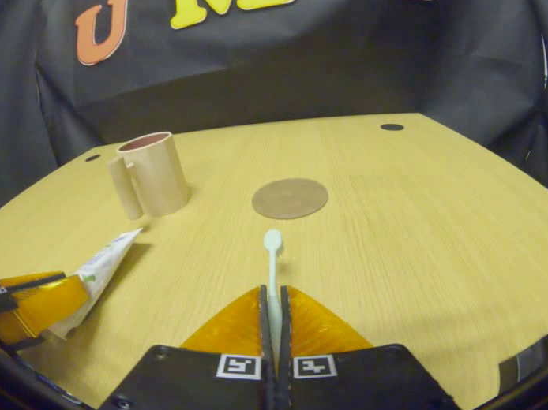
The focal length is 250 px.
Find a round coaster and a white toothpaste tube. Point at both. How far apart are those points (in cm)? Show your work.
Round coaster: pixel (287, 199), depth: about 29.0 cm
White toothpaste tube: pixel (98, 270), depth: about 16.2 cm
Gap across the image: about 17.7 cm
Depth gap = 29.0 - 16.2 = 12.8 cm
Distance = sqrt(gap across the image^2 + depth gap^2) = sqrt(17.7^2 + 12.8^2) = 21.8 cm
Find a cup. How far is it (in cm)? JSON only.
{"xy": [147, 175], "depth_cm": 25.8}
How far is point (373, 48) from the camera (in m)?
0.507
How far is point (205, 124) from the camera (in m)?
0.675
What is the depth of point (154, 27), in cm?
55.1
